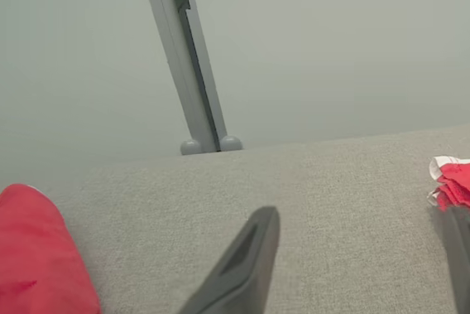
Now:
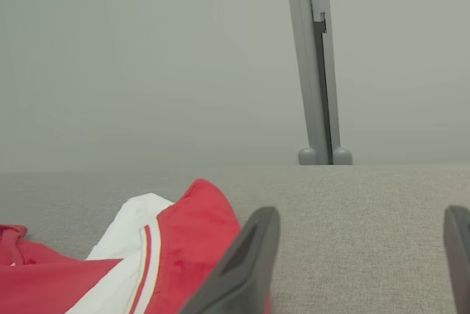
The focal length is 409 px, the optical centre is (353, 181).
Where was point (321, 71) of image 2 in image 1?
[194, 53]
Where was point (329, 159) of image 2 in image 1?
[216, 149]
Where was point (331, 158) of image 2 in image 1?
[218, 148]
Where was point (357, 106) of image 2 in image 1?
[240, 89]
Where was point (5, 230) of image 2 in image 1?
out of view
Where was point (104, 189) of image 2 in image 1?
out of view
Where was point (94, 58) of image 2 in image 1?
out of view
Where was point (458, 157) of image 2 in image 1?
[353, 133]
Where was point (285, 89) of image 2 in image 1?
[155, 76]
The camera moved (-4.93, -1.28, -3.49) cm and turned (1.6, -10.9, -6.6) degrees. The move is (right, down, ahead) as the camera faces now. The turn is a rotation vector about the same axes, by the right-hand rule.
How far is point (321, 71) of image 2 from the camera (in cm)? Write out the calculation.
Same point in image 1: (194, 53)
Lens distortion: small
With the camera's turn undone = (194, 53) rotated by (-1.6, 10.9, 6.6) degrees = (293, 59)
Shift in x = 293 - 321 = -28 px
Pixels from centre = 293 - 353 = -60 px
Depth = (focal length × move right - pixels from centre × move ahead) / shift = (409 × (-4.93) - (-60) × (-3.49)) / (-28) = (-2016.37 - 209.4) / (-28) = -2225.77 / (-28) = 79.5 cm
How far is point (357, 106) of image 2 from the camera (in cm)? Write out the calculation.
Same point in image 1: (240, 89)
Lens distortion: small
With the camera's turn undone = (240, 89) rotated by (-1.6, 10.9, 6.6) degrees = (331, 96)
Shift in x = 331 - 357 = -26 px
Pixels from centre = 331 - 353 = -22 px
Depth = (focal length × move right - pixels from centre × move ahead) / shift = (409 × (-4.93) - (-22) × (-3.49)) / (-26) = (-2016.37 - 76.78) / (-26) = -2093.15 / (-26) = 80.5 cm
